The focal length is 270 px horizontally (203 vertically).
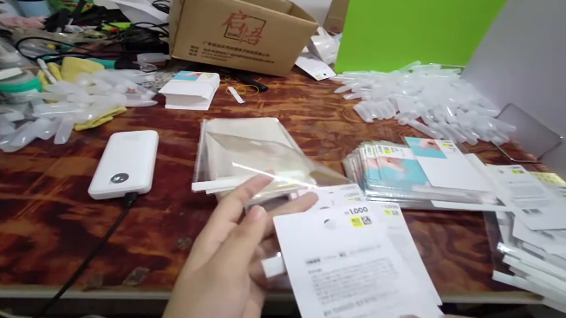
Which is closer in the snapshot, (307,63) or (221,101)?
(221,101)

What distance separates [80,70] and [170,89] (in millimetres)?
185

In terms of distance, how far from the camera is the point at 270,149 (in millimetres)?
306

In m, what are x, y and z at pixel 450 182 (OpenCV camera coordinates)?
(0.234, 0.042, 0.393)

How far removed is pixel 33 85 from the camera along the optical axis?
492 mm

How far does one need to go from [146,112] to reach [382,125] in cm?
48.5

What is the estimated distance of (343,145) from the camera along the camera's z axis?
1.645 feet

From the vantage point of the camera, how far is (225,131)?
0.43m

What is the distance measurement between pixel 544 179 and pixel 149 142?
2.194ft

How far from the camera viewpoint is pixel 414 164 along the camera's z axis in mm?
415

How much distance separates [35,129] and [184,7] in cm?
39.1

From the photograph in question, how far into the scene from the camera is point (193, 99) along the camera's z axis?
1.808ft

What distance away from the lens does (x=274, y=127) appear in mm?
464

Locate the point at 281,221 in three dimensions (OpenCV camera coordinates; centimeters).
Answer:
(-0.1, 5.8, 21.1)

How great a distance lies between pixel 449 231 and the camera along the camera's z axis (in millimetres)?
379

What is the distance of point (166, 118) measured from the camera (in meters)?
0.52

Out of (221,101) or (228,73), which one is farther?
(228,73)

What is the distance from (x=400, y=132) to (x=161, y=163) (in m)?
0.45

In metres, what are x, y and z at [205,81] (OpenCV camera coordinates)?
(-0.177, -0.232, 0.585)

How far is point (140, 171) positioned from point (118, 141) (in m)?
0.09
